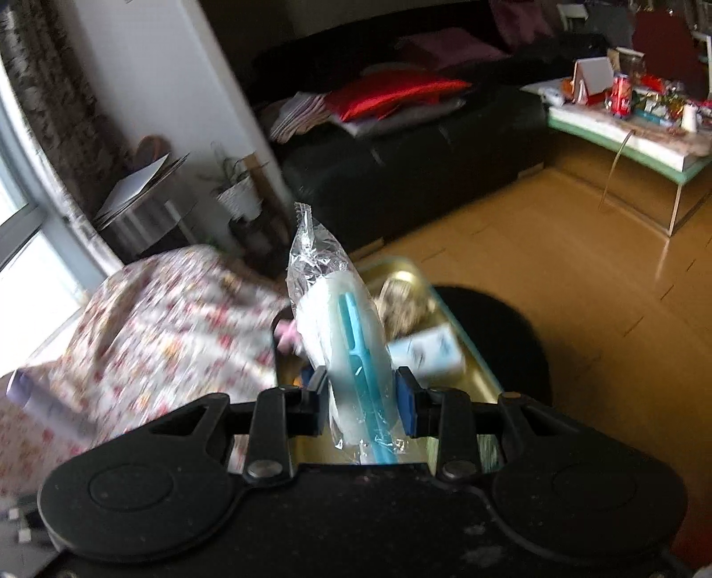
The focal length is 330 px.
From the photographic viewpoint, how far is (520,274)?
2.727 ft

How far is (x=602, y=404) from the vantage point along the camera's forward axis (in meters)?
0.516

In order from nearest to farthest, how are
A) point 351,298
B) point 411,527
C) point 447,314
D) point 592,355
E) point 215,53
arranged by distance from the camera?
point 411,527 < point 351,298 < point 447,314 < point 592,355 < point 215,53

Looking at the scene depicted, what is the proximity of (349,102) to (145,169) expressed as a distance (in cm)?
66.5

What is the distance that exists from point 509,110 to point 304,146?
72.5 centimetres

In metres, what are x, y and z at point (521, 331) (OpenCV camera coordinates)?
(0.211, 0.051, 0.404)

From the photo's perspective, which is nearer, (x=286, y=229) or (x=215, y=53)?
(x=215, y=53)

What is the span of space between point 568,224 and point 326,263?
40.20 inches

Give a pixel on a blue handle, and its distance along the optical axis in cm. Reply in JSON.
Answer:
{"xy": [351, 337], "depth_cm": 13.6}

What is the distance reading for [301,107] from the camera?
1.078 metres

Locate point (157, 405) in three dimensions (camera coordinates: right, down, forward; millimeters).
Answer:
(-291, 160, 386)

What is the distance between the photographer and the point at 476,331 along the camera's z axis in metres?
0.422

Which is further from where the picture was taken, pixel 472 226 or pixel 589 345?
pixel 472 226

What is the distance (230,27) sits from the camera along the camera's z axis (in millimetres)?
1499

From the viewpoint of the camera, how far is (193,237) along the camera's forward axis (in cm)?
91.0

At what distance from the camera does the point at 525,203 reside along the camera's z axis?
1.027 meters

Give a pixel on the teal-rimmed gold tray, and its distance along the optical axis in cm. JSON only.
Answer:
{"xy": [467, 351], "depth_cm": 29.9}

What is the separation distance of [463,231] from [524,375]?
0.749 m

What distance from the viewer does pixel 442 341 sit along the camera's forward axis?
1.028ft
